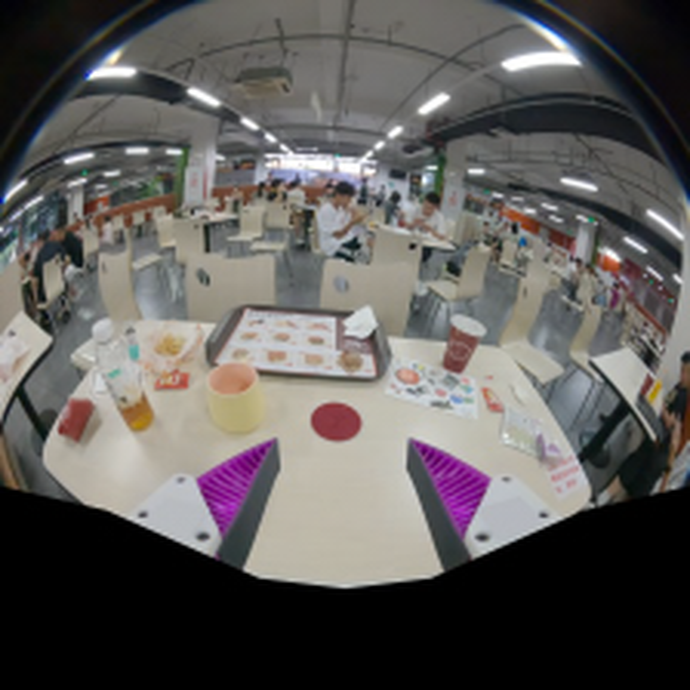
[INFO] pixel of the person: (334, 226)
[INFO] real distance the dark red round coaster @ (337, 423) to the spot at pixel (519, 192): 8.8 m
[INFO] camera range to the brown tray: 0.6 m
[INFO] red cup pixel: (460, 346)
